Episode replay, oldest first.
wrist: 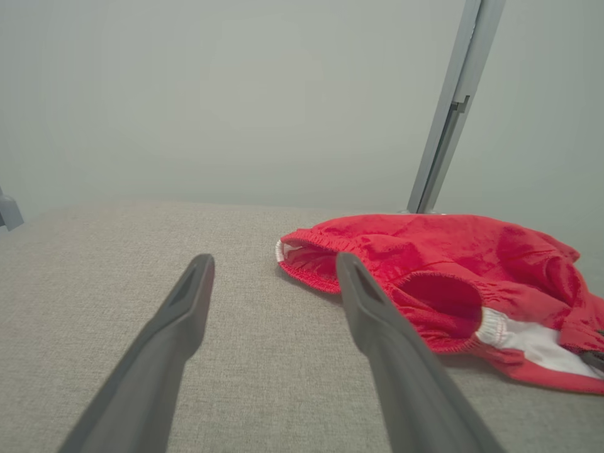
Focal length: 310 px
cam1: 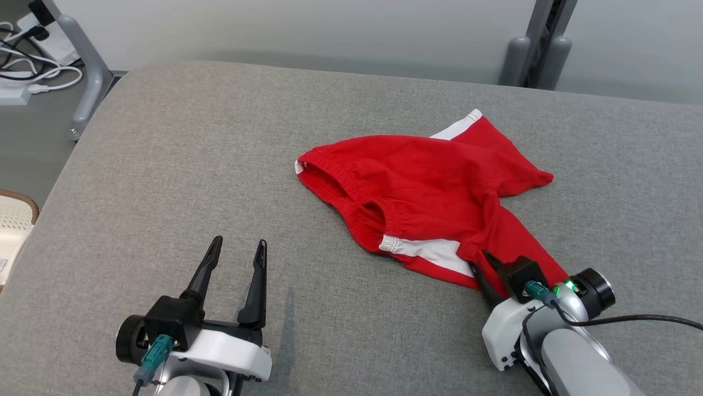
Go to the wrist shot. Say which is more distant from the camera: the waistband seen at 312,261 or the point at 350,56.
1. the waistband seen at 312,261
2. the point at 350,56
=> 2
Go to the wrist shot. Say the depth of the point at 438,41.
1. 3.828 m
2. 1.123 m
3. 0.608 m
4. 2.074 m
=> 3
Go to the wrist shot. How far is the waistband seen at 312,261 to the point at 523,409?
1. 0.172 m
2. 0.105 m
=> 1
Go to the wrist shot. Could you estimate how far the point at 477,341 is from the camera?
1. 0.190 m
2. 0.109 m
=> 1
